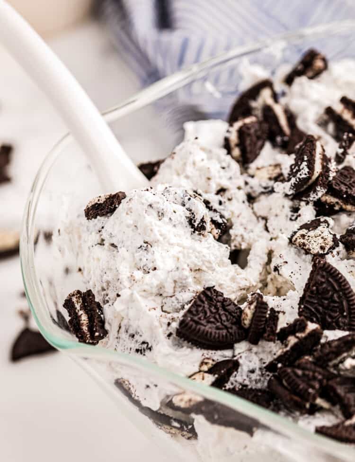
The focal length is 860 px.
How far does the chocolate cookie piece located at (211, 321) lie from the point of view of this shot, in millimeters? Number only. 341
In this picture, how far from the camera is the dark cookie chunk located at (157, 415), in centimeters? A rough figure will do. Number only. 35
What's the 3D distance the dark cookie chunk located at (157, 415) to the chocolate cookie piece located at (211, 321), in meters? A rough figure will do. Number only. 0.04
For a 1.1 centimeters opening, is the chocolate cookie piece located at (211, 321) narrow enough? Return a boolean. False
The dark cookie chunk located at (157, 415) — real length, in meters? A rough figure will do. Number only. 0.04
